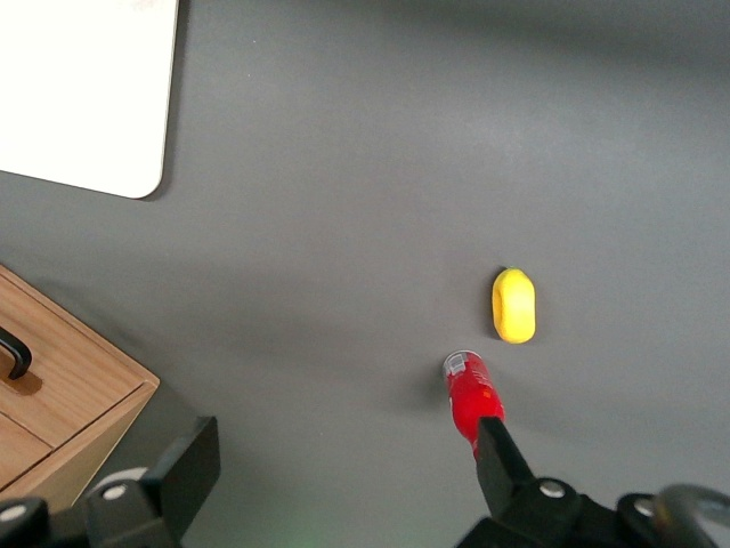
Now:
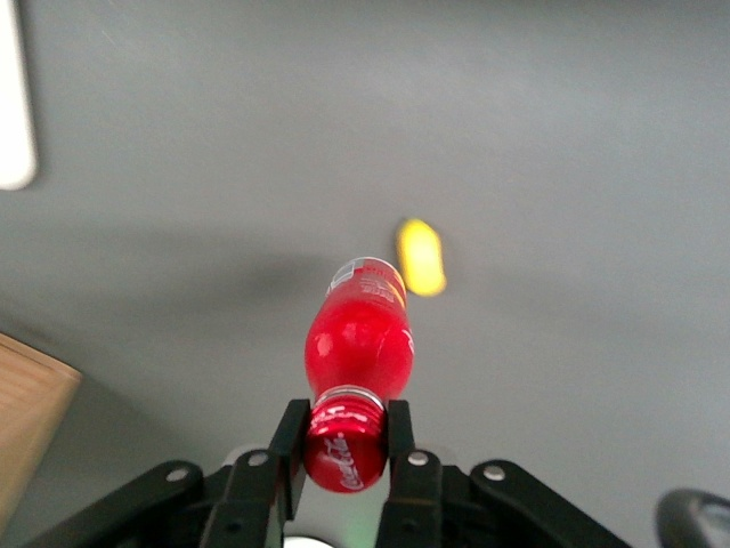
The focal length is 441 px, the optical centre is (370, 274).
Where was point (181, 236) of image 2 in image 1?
[281, 260]
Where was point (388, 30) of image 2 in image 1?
[506, 86]
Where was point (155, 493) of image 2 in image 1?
on the gripper
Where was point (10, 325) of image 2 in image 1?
[107, 328]
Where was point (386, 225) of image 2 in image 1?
[480, 270]
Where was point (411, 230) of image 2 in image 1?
[510, 278]
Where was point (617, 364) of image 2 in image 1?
[708, 443]
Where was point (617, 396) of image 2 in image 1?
[707, 479]
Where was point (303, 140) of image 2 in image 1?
[412, 181]
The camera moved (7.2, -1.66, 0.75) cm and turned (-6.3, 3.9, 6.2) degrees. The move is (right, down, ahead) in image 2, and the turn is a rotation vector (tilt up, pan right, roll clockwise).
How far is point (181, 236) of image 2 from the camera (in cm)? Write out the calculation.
In image 1: (281, 260)
Lens distortion: small
Without the rotation = (281, 260) rotated by (6.3, -3.9, -6.2) degrees = (245, 222)
Disparity in x = 245 − 181 = 64 px
Pixels from centre = 245 − 370 = -125 px
Depth = (focal length × move right − pixels from centre × move ahead) ÷ disparity = (441 × 7.2 − (-125) × 0.75) ÷ 64 = (3175.2 − (-93.75)) ÷ 64 = 3268.95 ÷ 64 = 51.1 cm
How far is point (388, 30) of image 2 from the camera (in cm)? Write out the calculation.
In image 1: (506, 86)
Lens distortion: small
Without the rotation = (506, 86) rotated by (6.3, -3.9, -6.2) degrees = (456, 17)
Disparity in x = 456 − 388 = 68 px
Pixels from centre = 456 − 370 = 86 px
Depth = (focal length × move right − pixels from centre × move ahead) ÷ disparity = (441 × 7.2 − 86 × 0.75) ÷ 68 = (3175.2 − 64.5) ÷ 68 = 3110.7 ÷ 68 = 45.7 cm
